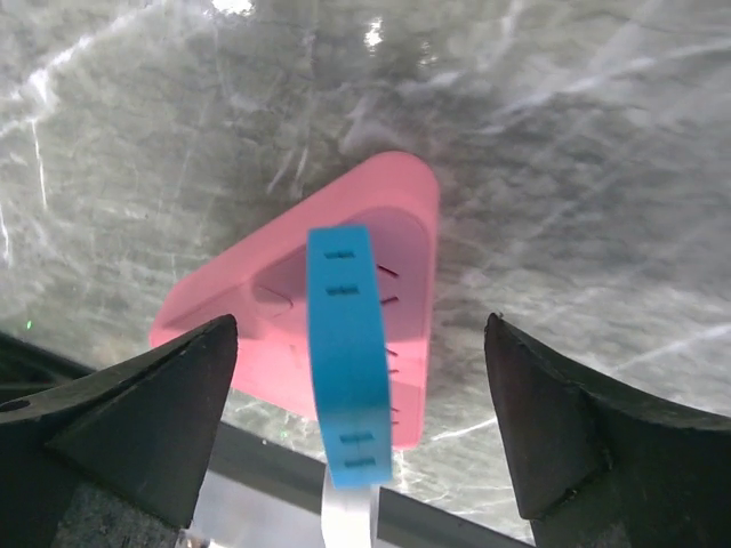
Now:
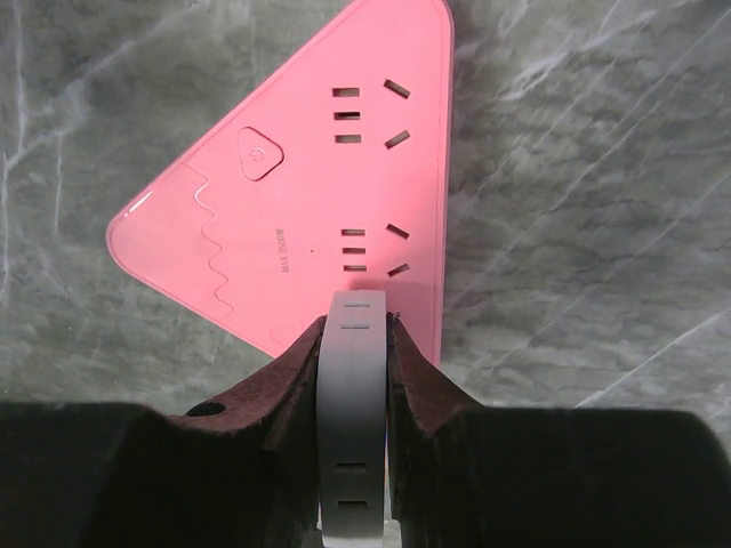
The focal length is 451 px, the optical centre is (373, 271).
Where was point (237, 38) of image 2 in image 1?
[200, 47]
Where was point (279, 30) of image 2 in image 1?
[243, 43]
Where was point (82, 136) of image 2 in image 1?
[57, 128]
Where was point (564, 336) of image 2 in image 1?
hidden
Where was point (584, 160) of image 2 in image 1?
[560, 198]
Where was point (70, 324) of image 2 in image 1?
[76, 287]
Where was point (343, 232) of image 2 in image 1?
hidden
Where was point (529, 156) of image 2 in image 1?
[506, 189]
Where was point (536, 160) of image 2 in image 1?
[513, 193]
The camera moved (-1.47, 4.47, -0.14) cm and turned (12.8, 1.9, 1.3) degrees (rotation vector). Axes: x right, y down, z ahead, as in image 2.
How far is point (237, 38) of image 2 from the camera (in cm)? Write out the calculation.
Match in image 1: (200, 47)
Lens distortion: small
Without the rotation = (200, 47) rotated by (-12.8, -1.9, -1.3) degrees = (193, 164)
Disparity in y = 164 - 38 = 126 px
Pixels from centre = 164 - 271 = -107 px
Depth = (focal length * move down - pixels from centre * move ahead) / disparity = (451 * 4.47 - (-107) * (-0.14)) / 126 = (2015.97 - 14.98) / 126 = 2000.99 / 126 = 15.9 cm
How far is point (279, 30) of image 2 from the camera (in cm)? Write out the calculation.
Match in image 1: (243, 43)
Lens distortion: small
Without the rotation = (243, 43) rotated by (-12.8, -1.9, -1.3) degrees = (234, 160)
Disparity in y = 160 - 30 = 130 px
Pixels from centre = 160 - 271 = -111 px
Depth = (focal length * move down - pixels from centre * move ahead) / disparity = (451 * 4.47 - (-111) * (-0.14)) / 130 = (2015.97 - 15.54) / 130 = 2000.43 / 130 = 15.4 cm
